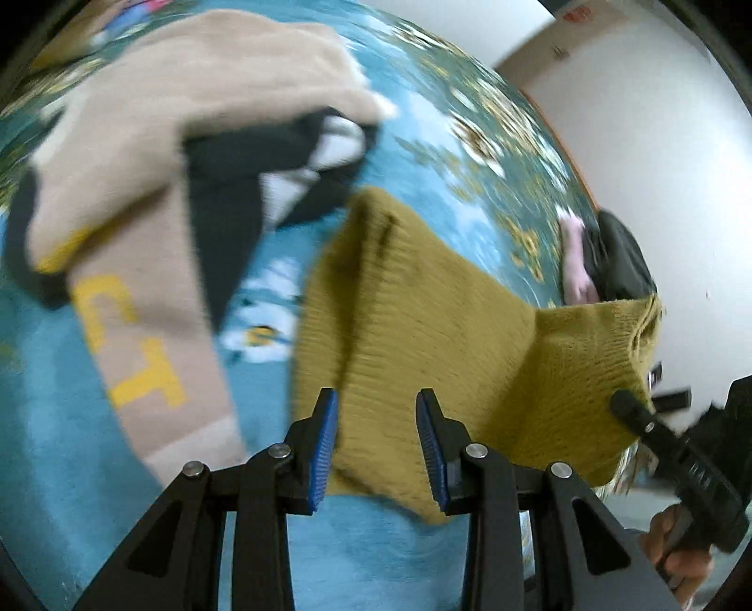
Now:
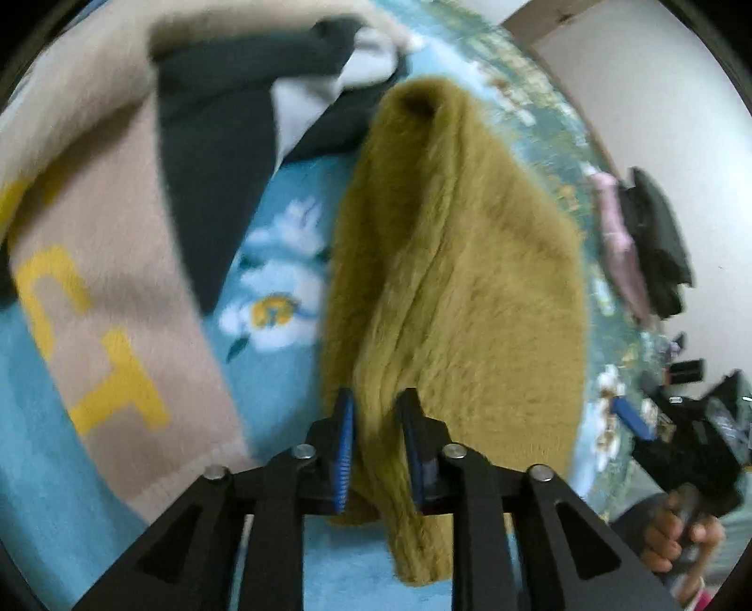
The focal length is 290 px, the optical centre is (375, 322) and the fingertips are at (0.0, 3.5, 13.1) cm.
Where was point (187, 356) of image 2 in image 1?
[200, 360]
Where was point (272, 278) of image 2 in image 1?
[260, 313]
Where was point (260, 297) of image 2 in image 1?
[251, 326]
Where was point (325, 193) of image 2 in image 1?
[301, 255]
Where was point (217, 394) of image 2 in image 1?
[219, 387]
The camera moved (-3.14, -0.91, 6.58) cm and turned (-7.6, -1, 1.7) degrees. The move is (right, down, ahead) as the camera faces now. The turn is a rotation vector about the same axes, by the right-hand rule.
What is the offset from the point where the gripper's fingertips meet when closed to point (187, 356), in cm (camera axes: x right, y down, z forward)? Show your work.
Same point in image 1: (200, 360)
Lens distortion: too large to triangulate
Estimated depth ≈ 11.2 cm
Right of the camera ≈ -8.6 cm
Down from the camera ≈ 1.6 cm
Offset = (right, down, depth) − fingertips = (-8.6, 1.6, 11.2) − (0.0, 3.5, 13.1) = (-8.6, -1.9, -1.9) cm
Between the fingers? no
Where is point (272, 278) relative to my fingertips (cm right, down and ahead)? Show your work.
Same point in image 1: (260, 313)
Lens distortion: small
Without the rotation = (260, 313) rotated by (7.6, 1, -1.7) degrees = (264, 278)
Shift in x = 264 − 272 = -8 px, too small to triangulate
Estimated depth ≈ 14.9 cm
Right of the camera ≈ -5.6 cm
Down from the camera ≈ -2.4 cm
Offset = (right, down, depth) − fingertips = (-5.6, -2.4, 14.9) − (0.0, 3.5, 13.1) = (-5.6, -5.9, 1.8) cm
Between the fingers? no
